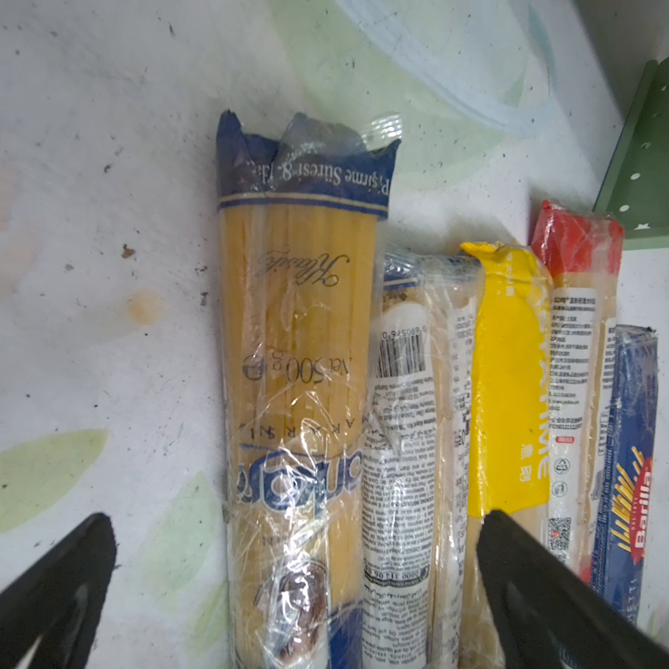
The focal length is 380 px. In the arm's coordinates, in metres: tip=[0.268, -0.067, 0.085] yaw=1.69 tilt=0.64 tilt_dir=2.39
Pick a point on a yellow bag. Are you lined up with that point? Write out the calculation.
Yellow bag: at (510, 376)
Where the gripper would land if lowered straight down: (205, 438)
Gap right in the image ≈ 0.170 m
Gap up in the image ≈ 0.013 m
Image right, in the arm's axes = (cos(yaw), sin(yaw)) = (cos(1.69), sin(1.69)) = (-0.119, 0.993)
Image up, in the arm's axes = (-sin(yaw), cos(yaw)) = (-0.993, -0.119)
Move = gap right · image right + gap up · image up = 0.170 · (-0.119, 0.993) + 0.013 · (-0.993, -0.119) = (-0.033, 0.167) m
Target = tip + move = (0.268, -0.067) + (-0.033, 0.167) = (0.235, 0.100) m
Length of the move = √((-0.033)² + 0.167²) = 0.170 m
Lined up (within 0.02 m)? 0.170 ≥ 0.02, so no
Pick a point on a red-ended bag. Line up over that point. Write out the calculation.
Red-ended bag: at (581, 325)
Where the gripper would land if lowered straight down: (205, 438)
Gap right in the image ≈ 0.244 m
Gap up in the image ≈ 0.037 m
Image right, in the arm's axes = (cos(yaw), sin(yaw)) = (cos(1.69), sin(1.69)) = (-0.119, 0.993)
Image up, in the arm's axes = (-sin(yaw), cos(yaw)) = (-0.993, -0.119)
Move = gap right · image right + gap up · image up = 0.244 · (-0.119, 0.993) + 0.037 · (-0.993, -0.119) = (-0.066, 0.238) m
Target = tip + move = (0.268, -0.067) + (-0.066, 0.238) = (0.202, 0.171) m
Length of the move = √((-0.066)² + 0.238²) = 0.247 m
Lined up before the move (within 0.02 m)? 0.247 ≥ 0.02, so no
